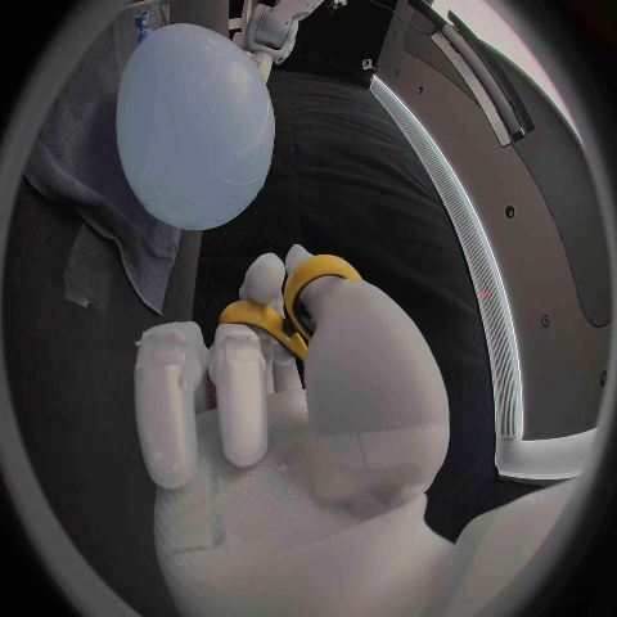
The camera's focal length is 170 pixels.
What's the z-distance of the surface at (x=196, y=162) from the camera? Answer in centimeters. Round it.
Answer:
11
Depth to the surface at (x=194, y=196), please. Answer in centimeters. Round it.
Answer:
13
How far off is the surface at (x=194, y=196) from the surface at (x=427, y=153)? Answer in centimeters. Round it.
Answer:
191
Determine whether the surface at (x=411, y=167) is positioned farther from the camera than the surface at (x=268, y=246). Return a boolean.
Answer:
true
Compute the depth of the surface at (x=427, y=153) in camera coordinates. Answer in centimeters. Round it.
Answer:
111
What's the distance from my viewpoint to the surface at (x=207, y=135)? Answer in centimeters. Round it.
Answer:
10
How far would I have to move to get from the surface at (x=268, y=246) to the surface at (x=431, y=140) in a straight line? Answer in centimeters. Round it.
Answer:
168
